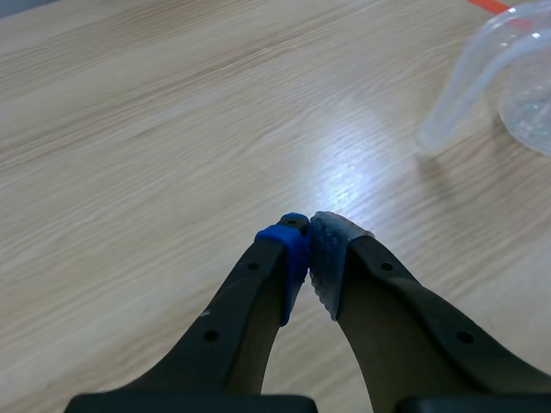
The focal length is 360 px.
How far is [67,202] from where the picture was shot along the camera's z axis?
23.7 cm

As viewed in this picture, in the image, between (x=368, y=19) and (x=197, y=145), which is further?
(x=368, y=19)

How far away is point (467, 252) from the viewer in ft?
0.66

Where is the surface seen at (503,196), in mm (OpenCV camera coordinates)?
(144, -6, 221)

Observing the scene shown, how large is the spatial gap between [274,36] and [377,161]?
6.78 inches

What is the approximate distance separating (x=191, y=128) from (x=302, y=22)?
0.17 m

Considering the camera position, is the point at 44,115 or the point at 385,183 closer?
the point at 385,183

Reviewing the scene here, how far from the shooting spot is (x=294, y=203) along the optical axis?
8.94 inches

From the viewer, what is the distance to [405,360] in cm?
7.9

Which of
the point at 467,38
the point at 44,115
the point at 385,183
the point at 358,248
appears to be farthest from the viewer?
the point at 467,38

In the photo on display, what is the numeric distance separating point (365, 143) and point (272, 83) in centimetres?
9.7

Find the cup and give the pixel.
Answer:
(523, 85)

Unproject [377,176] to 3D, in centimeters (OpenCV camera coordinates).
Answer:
(6.8, -2.0, 23.5)

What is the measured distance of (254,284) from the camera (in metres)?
0.09

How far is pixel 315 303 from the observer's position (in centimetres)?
19.0

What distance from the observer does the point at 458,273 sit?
19.5 centimetres

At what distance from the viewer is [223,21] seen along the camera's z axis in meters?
0.35

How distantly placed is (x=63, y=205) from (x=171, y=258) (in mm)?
88
